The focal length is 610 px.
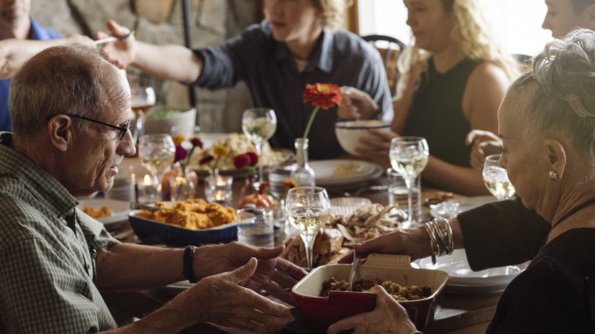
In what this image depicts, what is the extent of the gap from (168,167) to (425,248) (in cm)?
133

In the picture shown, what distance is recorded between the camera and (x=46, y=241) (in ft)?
3.70

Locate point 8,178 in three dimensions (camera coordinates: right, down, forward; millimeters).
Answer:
(-566, 23, 1195)

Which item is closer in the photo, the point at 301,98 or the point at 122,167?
the point at 122,167

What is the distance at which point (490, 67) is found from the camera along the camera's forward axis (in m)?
2.51

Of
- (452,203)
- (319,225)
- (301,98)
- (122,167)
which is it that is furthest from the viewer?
(301,98)

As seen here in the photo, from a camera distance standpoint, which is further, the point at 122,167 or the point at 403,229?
the point at 122,167

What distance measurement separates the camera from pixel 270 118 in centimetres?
241

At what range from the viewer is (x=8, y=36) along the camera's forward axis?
293 cm

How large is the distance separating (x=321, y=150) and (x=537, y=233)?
1.91m

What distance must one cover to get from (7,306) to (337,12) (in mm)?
2533

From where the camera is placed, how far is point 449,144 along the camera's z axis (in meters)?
2.74

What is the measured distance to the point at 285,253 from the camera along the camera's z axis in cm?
153

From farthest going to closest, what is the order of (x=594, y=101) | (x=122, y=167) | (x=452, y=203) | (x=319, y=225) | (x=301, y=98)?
1. (x=301, y=98)
2. (x=122, y=167)
3. (x=452, y=203)
4. (x=319, y=225)
5. (x=594, y=101)

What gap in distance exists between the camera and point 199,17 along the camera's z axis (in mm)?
5617

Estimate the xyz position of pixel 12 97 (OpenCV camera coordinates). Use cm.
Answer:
(-56, -14, 119)

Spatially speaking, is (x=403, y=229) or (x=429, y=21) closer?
(x=403, y=229)

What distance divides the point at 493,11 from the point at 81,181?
1.97 m

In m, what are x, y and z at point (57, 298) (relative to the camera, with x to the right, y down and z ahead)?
(-0.43, 0.23, 1.08)

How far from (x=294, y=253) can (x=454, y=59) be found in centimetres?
152

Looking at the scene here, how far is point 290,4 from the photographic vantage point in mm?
3125

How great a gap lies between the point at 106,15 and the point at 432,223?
172 inches

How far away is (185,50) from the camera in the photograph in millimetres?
3297
